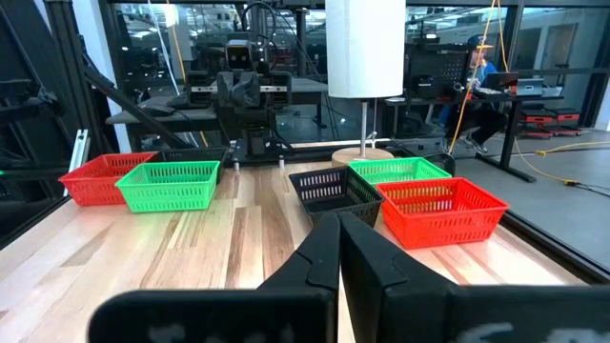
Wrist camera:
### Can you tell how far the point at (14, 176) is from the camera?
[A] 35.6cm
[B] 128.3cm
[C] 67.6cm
[C]

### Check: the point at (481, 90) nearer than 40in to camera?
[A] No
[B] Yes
[A]

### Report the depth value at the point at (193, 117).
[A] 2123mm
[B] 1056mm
[B]

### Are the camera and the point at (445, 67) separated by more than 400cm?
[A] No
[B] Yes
[A]

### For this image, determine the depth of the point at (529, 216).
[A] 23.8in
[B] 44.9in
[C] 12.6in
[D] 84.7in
[D]

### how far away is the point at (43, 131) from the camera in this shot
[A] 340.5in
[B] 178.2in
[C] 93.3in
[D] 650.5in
[C]

